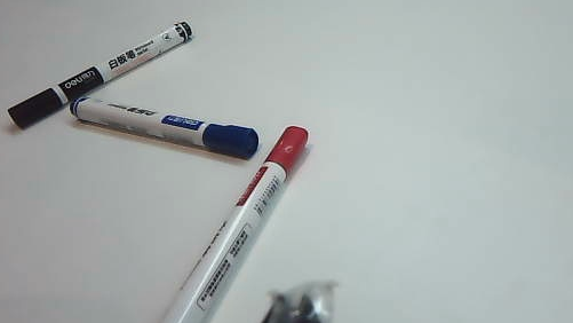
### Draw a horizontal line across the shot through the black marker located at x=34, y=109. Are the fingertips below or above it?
below

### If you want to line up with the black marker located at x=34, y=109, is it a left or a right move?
left

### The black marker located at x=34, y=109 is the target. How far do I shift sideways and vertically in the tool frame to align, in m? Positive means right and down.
-0.213, 0.117

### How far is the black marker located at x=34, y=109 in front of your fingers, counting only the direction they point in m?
0.241

